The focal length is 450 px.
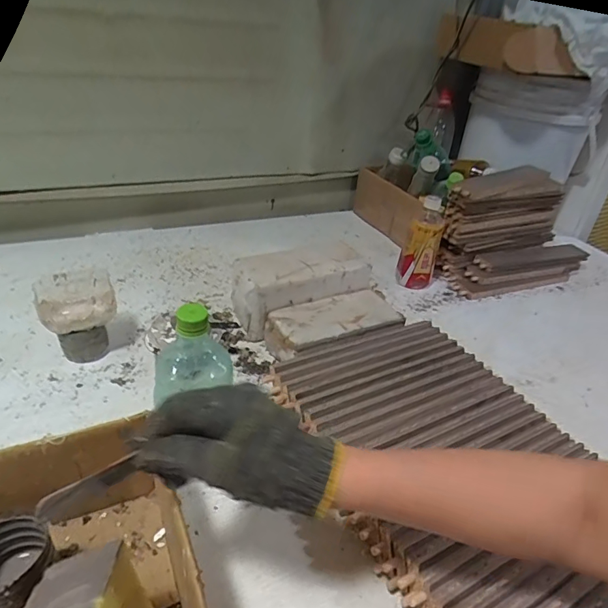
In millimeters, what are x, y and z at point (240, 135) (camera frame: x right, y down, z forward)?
(-152, -402, 1082)

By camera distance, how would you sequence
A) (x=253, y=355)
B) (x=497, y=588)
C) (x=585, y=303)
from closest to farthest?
(x=497, y=588)
(x=253, y=355)
(x=585, y=303)

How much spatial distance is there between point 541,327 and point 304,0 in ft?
2.481

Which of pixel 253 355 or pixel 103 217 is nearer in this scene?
pixel 253 355

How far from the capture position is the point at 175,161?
1073 millimetres

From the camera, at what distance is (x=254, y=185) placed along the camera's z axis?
112.0 centimetres

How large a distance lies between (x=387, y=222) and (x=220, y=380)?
0.796 m

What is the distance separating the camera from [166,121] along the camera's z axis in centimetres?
99.6

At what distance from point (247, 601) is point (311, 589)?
2.44 inches

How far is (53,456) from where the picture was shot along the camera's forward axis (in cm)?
40.6

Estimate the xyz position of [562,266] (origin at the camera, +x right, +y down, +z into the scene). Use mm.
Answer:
(621, -90, 1090)

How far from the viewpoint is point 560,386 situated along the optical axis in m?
0.744

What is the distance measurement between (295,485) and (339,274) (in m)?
0.499

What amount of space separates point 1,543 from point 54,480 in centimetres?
6.0

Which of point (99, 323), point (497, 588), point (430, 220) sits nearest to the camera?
point (497, 588)

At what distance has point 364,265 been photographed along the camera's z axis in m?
0.790

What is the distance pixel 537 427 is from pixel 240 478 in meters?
0.451

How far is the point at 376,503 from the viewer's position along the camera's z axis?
315 mm

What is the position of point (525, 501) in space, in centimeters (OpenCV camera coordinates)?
(15.8, 14.1, 32.4)

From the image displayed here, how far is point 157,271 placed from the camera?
0.895 meters

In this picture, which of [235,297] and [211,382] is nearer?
[211,382]

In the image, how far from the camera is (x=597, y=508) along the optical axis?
0.308m
